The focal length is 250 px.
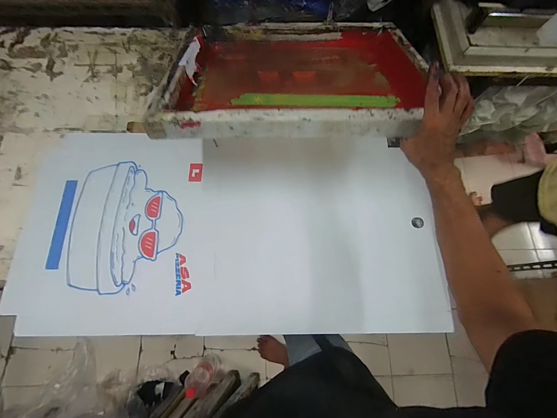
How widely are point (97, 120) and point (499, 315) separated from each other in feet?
2.912

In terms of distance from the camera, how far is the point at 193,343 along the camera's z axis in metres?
1.207

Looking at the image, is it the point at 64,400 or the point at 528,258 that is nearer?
the point at 64,400

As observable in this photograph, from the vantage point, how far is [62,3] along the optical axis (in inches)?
27.72

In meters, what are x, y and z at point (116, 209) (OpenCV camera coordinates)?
(-0.369, 0.002, 0.575)

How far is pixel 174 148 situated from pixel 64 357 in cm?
121.7

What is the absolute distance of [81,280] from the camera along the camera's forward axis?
53.0 cm

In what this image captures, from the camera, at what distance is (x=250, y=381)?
1067 millimetres

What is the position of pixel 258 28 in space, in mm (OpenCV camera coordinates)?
(-51, -474, 662)

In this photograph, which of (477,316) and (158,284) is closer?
(477,316)

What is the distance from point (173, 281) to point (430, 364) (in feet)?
4.128

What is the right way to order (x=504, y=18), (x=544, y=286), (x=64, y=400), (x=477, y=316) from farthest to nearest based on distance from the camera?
1. (x=544, y=286)
2. (x=64, y=400)
3. (x=504, y=18)
4. (x=477, y=316)

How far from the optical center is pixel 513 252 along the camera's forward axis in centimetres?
148.8

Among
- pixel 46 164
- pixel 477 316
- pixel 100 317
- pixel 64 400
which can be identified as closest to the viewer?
pixel 477 316

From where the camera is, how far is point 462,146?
1480 millimetres

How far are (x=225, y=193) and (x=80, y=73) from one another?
1.676 feet

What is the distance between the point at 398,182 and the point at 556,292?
1467 mm

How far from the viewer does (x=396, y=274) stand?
561 millimetres

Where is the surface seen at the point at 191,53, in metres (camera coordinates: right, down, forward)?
(-0.195, -0.349, 0.565)

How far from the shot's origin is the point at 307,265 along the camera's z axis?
1.909ft

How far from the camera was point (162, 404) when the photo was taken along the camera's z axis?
3.573 feet

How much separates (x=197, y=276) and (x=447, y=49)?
1.001 meters
